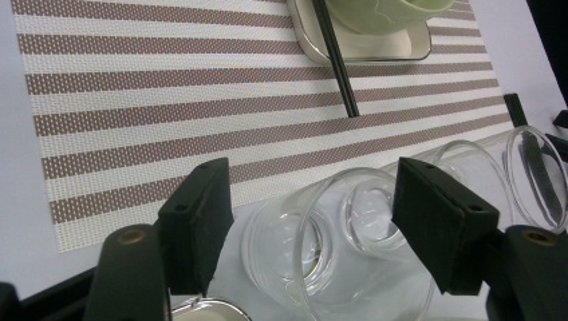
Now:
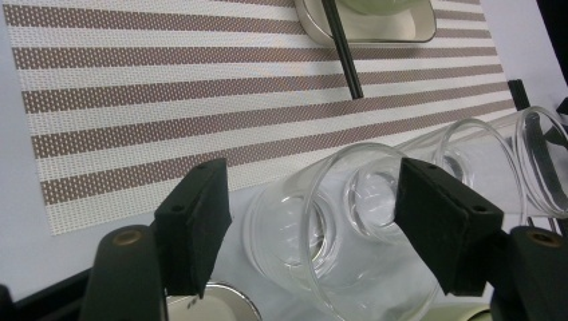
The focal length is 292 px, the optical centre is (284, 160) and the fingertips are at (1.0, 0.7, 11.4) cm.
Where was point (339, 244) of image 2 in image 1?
[335, 260]
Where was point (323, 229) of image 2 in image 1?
[320, 244]
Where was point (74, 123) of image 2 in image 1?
[81, 145]
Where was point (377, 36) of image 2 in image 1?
[373, 54]
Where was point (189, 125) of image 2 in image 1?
[191, 144]
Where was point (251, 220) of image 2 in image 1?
[250, 236]
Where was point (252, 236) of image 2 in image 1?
[250, 251]
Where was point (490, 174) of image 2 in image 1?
[484, 190]
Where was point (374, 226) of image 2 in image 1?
[369, 241]
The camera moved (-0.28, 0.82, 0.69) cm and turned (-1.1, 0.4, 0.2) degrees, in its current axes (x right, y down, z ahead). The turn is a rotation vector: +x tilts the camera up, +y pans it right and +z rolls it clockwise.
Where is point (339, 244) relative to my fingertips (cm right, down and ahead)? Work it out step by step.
Same point in image 1: (335, 260)
Lens distortion: small
Corrected for the turn = (335, 260) rotated by (1.1, -0.4, -0.2) degrees = (333, 253)
Disparity in y = 253 − 244 = 9 px, too small to triangulate
Depth by eye ≈ 20.2 cm
Right of the camera = (x − centre x) × depth / focal length = (339 − 284) × 20.2 / 292 = 3.8 cm
Down from the camera = (y − centre y) × depth / focal length = (244 − 160) × 20.2 / 292 = 5.8 cm
Offset = (right, down, depth) − fingertips = (3.8, 5.8, 20.2) − (1.0, 0.7, 11.4) = (2.8, 5.1, 8.8) cm
Between the fingers? no
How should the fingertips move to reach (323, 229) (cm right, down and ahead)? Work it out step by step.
Same point in image 1: (320, 244)
Lens distortion: small
Corrected for the turn = (320, 244) rotated by (1.1, -0.4, -0.2) degrees = (318, 238)
Disparity in y = 238 − 229 = 9 px, too small to triangulate
Depth by eye ≈ 19.8 cm
Right of the camera = (x − centre x) × depth / focal length = (323 − 284) × 19.8 / 292 = 2.6 cm
Down from the camera = (y − centre y) × depth / focal length = (229 − 160) × 19.8 / 292 = 4.7 cm
Offset = (right, down, depth) − fingertips = (2.6, 4.7, 19.8) − (1.0, 0.7, 11.4) = (1.6, 4.0, 8.4) cm
Between the fingers? no
